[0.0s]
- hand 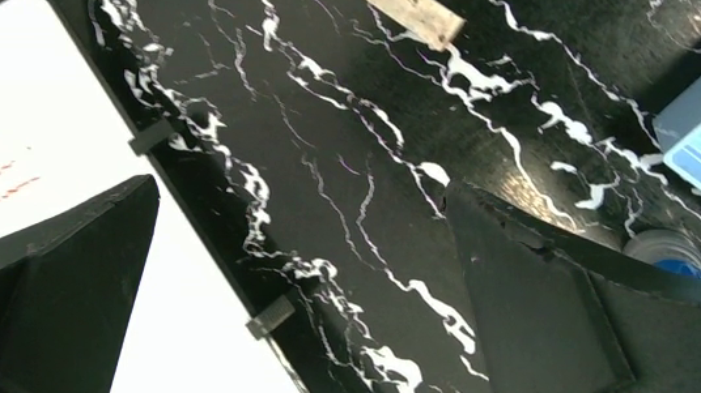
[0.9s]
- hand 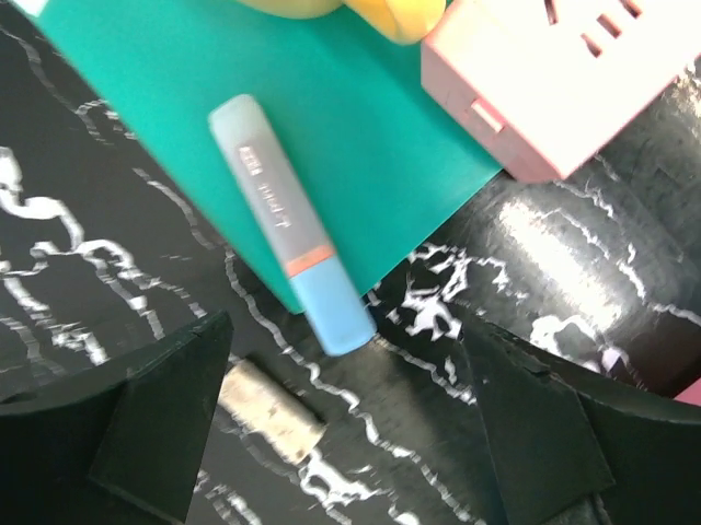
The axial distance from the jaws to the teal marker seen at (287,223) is 48 millimetres.
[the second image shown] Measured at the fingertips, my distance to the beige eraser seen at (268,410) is 83 millimetres.
